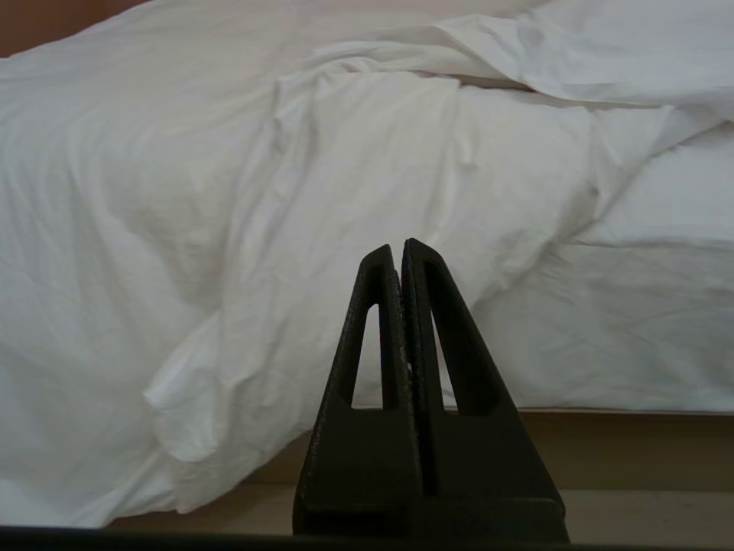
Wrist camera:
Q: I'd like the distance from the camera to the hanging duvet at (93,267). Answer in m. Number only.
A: 0.456
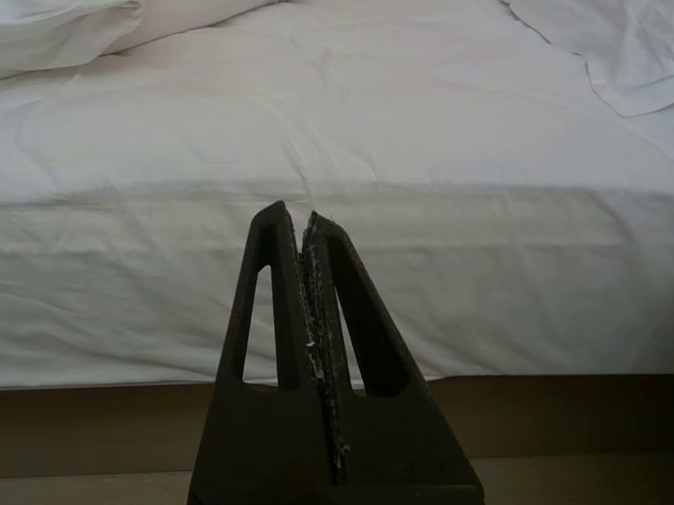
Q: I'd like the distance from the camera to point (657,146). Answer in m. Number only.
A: 0.519
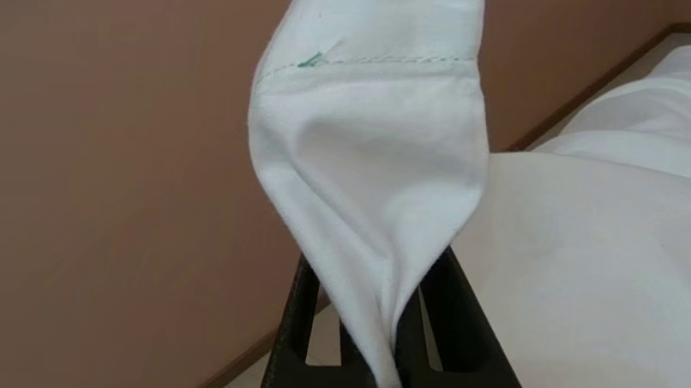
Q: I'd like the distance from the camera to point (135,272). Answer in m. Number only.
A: 1.113
